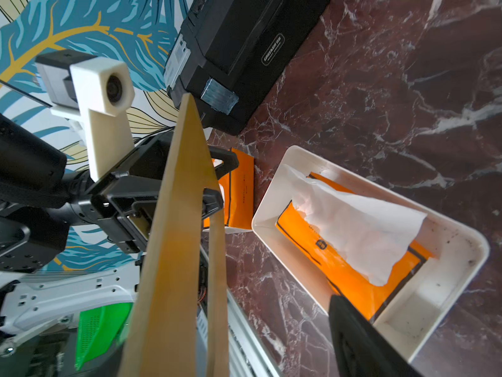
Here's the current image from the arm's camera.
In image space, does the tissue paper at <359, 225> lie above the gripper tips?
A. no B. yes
B. yes
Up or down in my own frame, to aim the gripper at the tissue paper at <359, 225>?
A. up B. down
B. down
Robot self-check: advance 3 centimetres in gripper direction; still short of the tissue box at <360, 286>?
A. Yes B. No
A. Yes
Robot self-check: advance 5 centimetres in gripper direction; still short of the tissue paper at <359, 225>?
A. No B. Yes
B. Yes
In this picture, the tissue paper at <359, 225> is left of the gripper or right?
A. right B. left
A. right
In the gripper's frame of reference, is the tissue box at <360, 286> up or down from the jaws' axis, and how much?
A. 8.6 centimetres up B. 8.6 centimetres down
B. 8.6 centimetres down
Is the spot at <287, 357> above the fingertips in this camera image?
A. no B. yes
A. no
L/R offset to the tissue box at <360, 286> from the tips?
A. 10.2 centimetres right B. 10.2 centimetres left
A. 10.2 centimetres right
